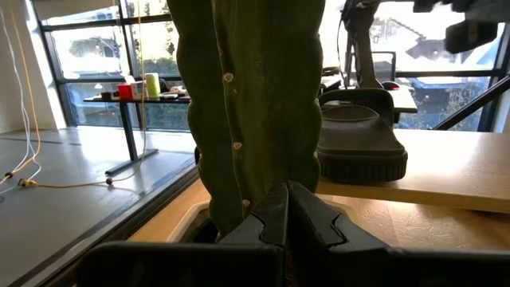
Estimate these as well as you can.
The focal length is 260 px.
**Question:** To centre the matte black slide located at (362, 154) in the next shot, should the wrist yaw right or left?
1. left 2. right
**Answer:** 2

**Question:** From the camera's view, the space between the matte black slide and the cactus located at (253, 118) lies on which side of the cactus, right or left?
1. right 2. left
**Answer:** 1

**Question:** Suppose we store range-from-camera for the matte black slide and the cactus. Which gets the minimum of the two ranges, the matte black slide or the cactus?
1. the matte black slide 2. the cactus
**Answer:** 2

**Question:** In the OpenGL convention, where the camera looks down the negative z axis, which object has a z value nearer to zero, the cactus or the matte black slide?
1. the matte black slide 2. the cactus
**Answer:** 2

